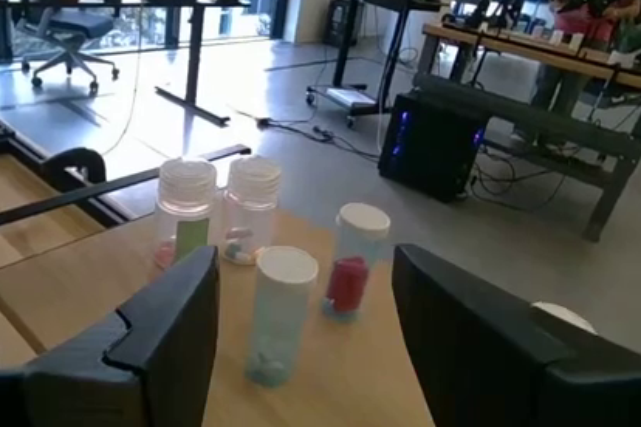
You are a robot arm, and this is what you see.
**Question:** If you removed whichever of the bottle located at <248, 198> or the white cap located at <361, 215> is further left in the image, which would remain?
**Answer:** the white cap

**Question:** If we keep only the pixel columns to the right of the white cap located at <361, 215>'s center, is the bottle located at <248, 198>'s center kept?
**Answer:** no

